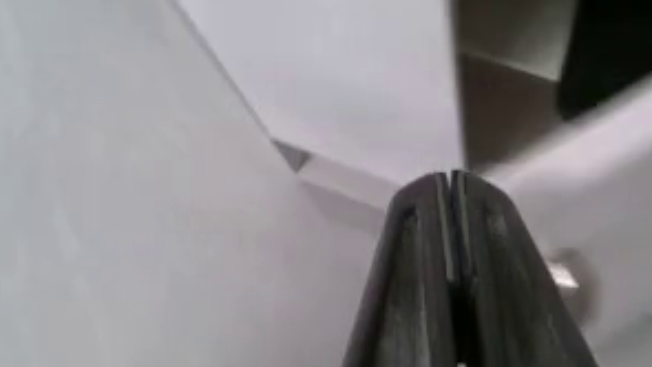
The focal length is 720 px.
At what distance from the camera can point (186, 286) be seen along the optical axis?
110.1 cm

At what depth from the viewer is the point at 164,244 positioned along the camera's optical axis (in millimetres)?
1117

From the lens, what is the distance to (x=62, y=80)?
1249 mm

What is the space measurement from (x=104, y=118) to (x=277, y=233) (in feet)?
1.180

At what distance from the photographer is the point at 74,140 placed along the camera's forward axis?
1.211 m

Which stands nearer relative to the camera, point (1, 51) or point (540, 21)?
point (540, 21)

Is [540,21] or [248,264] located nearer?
[540,21]

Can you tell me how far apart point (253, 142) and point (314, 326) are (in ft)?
0.961

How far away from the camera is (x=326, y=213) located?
1061mm

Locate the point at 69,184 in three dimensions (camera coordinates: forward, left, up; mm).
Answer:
(1190, 403, -3)

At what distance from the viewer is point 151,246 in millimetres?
1124

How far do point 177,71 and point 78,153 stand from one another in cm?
20.6

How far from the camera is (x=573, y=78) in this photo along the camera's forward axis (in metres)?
0.632

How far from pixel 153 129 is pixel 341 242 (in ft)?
1.191

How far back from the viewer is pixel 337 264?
103.5 centimetres

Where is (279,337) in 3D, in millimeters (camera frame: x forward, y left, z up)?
(1050, 67, -224)

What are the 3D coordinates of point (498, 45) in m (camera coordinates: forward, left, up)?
(0.668, -0.160, 0.128)

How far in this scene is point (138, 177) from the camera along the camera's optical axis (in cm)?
115.7

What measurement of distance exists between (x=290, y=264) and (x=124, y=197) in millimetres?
291

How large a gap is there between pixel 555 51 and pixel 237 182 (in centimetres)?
58.4

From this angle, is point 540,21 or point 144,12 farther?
point 144,12
